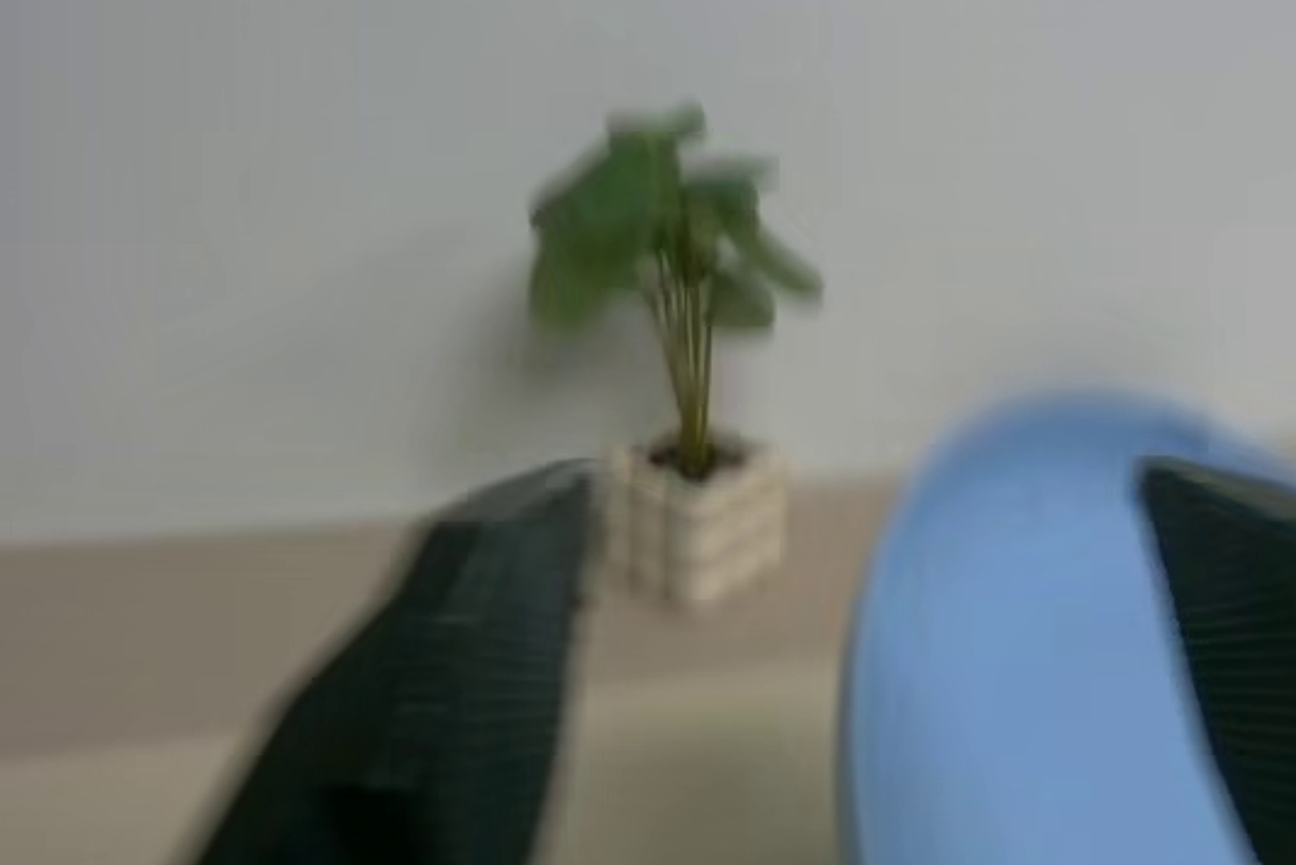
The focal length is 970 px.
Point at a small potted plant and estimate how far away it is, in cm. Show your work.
Pixel: (651, 222)
Endpoints: (627, 119), (753, 580)
Apparent size = sqrt((753 - 627)^2 + (580 - 119)^2) = 478 px
Real size ≈ 27.9 cm
Depth = focal length * real size / apparent size = 970 * 27.9 / 478 = 56.6 cm
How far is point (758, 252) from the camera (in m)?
0.540
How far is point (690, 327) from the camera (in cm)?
56.8
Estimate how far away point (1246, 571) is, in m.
0.082
